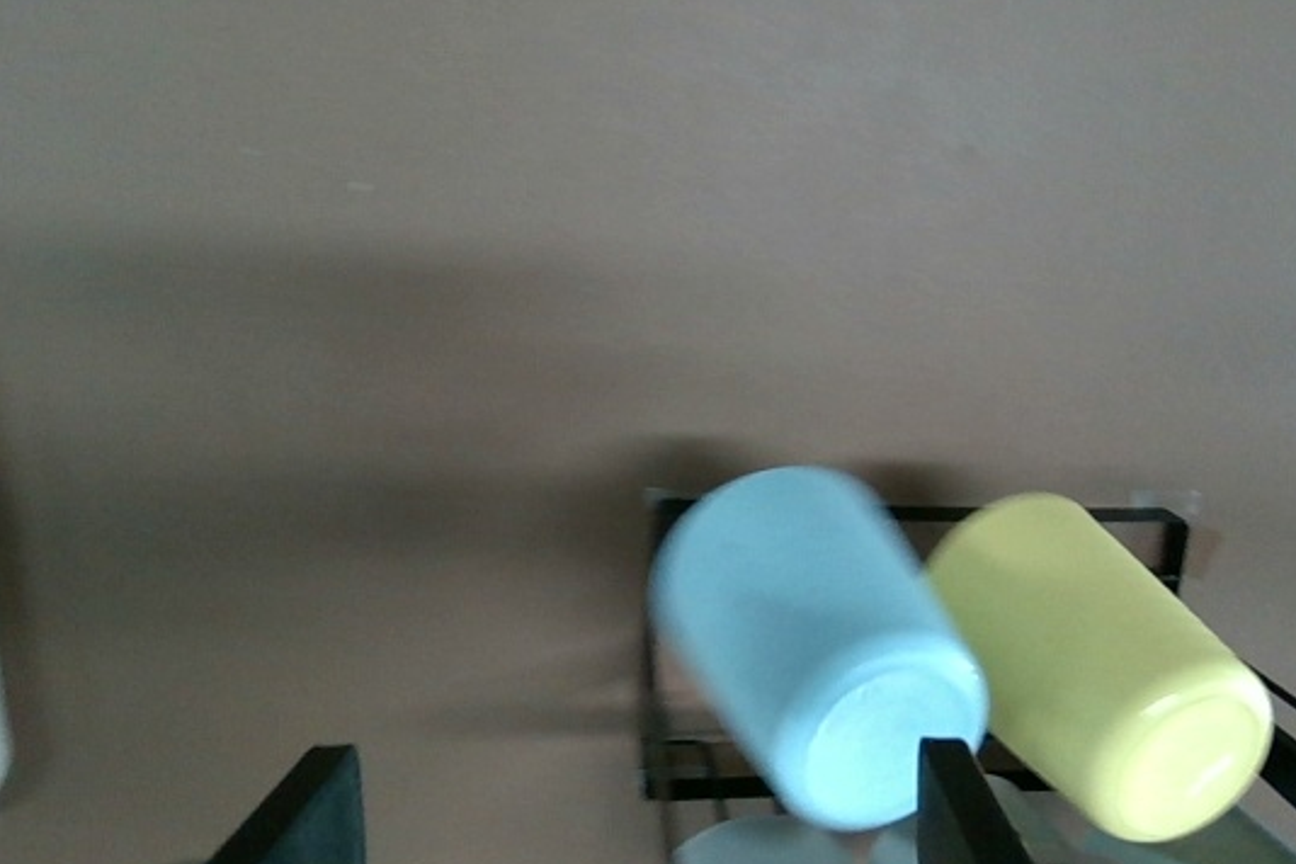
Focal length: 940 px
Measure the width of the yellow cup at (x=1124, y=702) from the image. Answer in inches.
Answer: 2.7
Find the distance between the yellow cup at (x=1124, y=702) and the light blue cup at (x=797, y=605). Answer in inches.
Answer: 4.0
